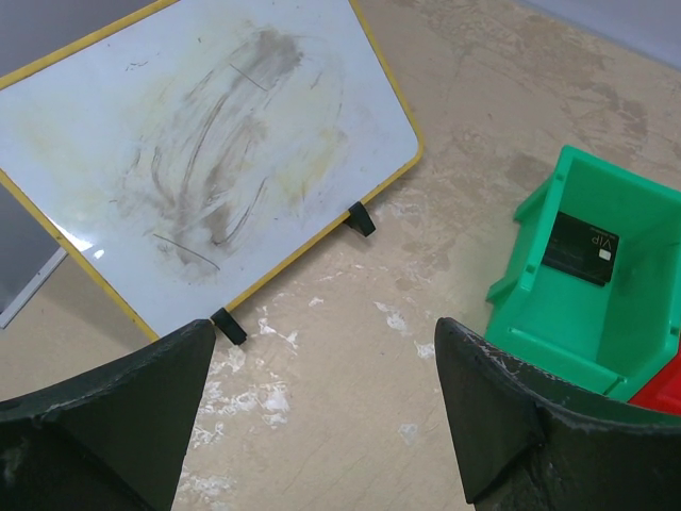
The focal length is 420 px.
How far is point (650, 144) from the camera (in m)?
0.46
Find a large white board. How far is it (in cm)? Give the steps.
Pixel: (193, 146)
Edges: (58, 226), (379, 64)
Size in pixels = sqrt((379 - 58)^2 + (226 - 64)^2) = 360 px
Physical size ≈ 28.5 cm
Distance = focal length * physical size / size in pixels = 420 * 28.5 / 360 = 33.2 cm
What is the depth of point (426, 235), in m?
0.40
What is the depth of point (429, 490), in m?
0.32
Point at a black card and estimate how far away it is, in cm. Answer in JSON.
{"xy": [580, 249], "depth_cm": 39.6}
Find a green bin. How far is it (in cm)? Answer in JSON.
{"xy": [603, 335], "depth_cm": 37.1}
